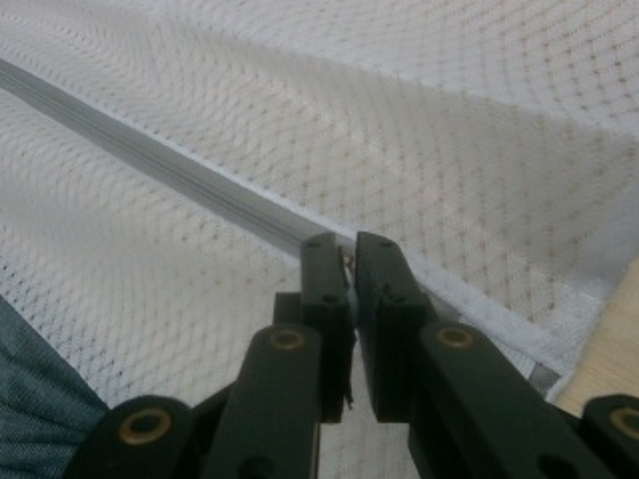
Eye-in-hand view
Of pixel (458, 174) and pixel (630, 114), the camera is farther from pixel (458, 174).
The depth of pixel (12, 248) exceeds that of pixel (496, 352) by 13.6 cm.
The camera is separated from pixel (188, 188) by 18.3 cm.
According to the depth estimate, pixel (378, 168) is 16.5 cm from the camera.
